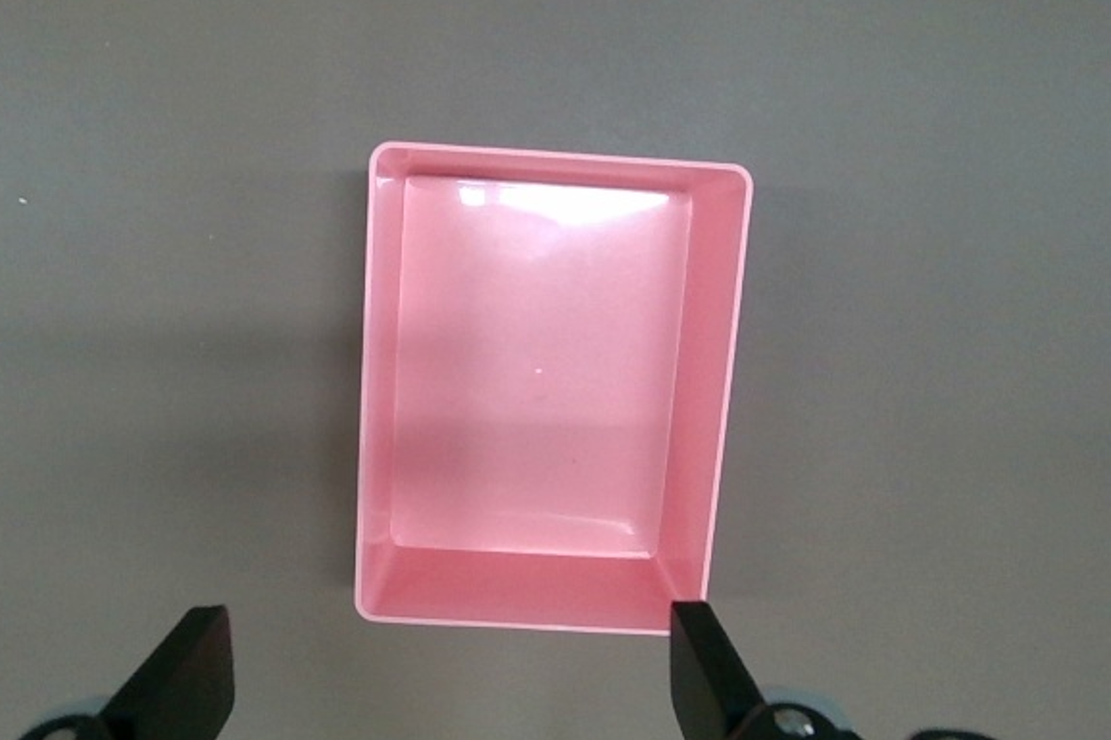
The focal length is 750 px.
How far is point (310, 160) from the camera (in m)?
0.557
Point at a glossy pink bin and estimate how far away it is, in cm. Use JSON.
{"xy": [554, 302], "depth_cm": 57.5}
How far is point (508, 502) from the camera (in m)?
0.599
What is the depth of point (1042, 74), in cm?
55.2
